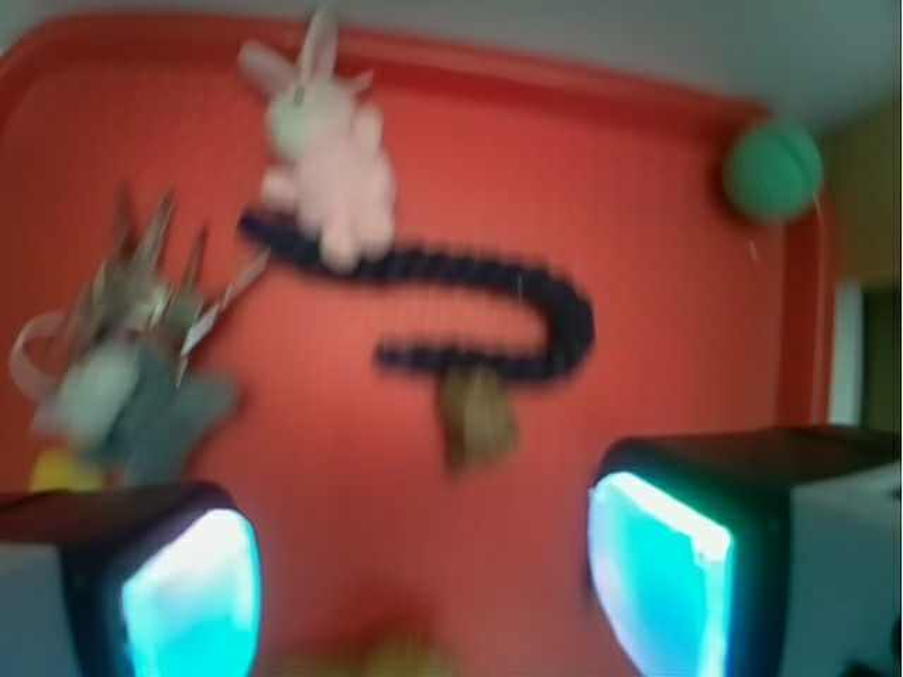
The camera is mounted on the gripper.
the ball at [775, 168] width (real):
0.04 m.
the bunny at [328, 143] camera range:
0.17 m.
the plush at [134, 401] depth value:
0.16 m.
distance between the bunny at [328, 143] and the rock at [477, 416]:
0.11 m.
